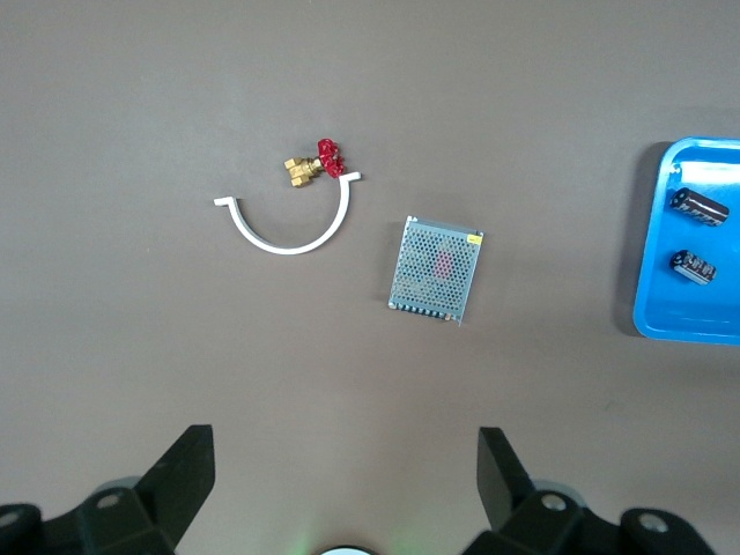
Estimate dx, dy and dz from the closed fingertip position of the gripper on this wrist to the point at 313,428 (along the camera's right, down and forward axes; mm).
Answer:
(-80, 158, 512)

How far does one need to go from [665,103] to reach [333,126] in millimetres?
433

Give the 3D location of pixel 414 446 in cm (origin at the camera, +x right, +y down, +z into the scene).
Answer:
(6.2, 24.8, 67.5)

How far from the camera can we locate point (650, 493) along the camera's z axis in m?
0.68

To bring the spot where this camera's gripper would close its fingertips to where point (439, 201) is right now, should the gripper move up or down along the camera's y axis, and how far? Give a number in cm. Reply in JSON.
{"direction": "up", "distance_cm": 17.2}

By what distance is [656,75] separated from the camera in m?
0.57

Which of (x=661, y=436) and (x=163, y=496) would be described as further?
(x=661, y=436)

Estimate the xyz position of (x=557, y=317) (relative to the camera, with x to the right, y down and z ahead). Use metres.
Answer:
(0.261, 0.049, 0.633)

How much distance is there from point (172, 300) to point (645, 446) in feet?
2.40

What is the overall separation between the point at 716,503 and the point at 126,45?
3.510 ft

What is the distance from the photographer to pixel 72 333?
0.67 meters

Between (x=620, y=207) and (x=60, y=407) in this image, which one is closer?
(x=620, y=207)

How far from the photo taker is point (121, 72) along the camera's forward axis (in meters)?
0.60

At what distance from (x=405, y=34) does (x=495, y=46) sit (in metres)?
0.12

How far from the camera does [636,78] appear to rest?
1.877ft

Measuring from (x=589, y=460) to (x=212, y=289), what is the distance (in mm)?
614

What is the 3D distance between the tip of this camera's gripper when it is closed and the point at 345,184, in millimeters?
472

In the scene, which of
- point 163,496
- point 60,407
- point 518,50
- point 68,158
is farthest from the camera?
point 60,407

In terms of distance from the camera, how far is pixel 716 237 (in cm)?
60.1

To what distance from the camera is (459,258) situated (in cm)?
58.5

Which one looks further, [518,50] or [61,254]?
[61,254]

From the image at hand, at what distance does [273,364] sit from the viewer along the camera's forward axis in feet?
2.17

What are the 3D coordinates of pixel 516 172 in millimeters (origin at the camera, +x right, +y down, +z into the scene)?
(191, -147, 600)

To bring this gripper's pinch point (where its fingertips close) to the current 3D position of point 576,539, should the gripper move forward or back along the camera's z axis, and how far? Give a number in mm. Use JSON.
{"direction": "back", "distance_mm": 69}

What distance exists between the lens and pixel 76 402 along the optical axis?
685 mm

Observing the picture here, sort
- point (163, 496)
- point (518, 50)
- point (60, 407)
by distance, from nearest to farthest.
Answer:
point (163, 496) < point (518, 50) < point (60, 407)

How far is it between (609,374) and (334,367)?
39.9cm
